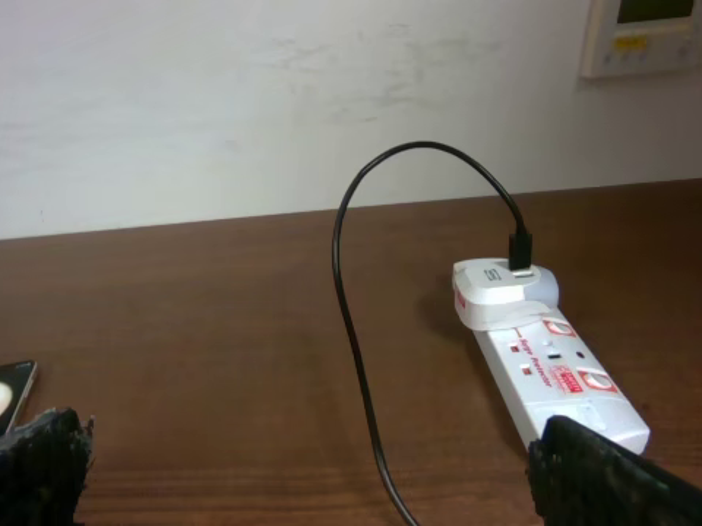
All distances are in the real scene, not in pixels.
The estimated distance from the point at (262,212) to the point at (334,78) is 19 centimeters.
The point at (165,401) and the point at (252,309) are 12 centimeters apart.
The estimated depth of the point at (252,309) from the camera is 44 centimeters.
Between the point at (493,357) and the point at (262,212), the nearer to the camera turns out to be the point at (493,357).
